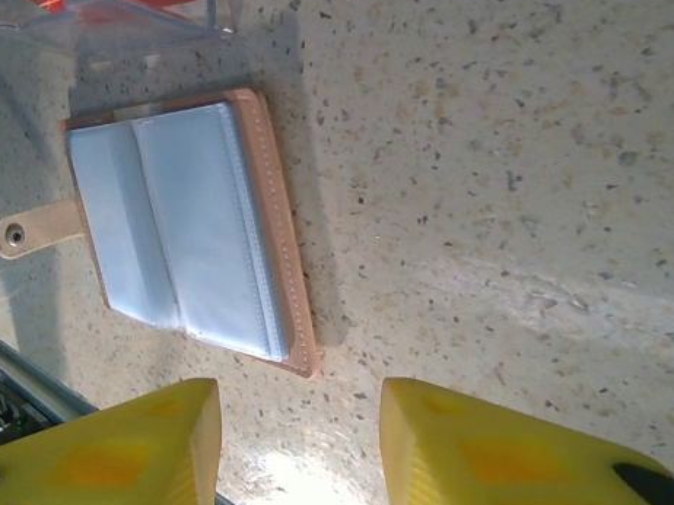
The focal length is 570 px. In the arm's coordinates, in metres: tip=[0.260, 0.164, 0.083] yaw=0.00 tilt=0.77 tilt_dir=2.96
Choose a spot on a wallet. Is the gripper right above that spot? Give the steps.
Wallet: at (187, 232)
Going straight down, the gripper lands at: (503, 258)
Gap right in the picture ≈ -0.123 m
Gap up in the picture ≈ -0.025 m, ignoring height (the point only appears above the landing spot because of the viewpoint)
Picture right, in the arm's axes = (cos(yaw), sin(yaw)) = (cos(0.00), sin(0.00)) = (1.000, 0.000)
Picture up, in the arm's axes = (-sin(yaw), cos(yaw)) = (0.000, 1.000)
Move = gap right · picture right + gap up · picture up = -0.123 · (1.000, 0.000) + (-0.025) · (0.000, 1.000) = (-0.123, -0.025) m
Goal = tip + move = (0.260, 0.164) + (-0.123, -0.025) = (0.137, 0.139) m
Length of the move = √((-0.123)² + (-0.025)²) = 0.126 m
Lined up (within 0.02 m)? 0.126 ≥ 0.02, so no
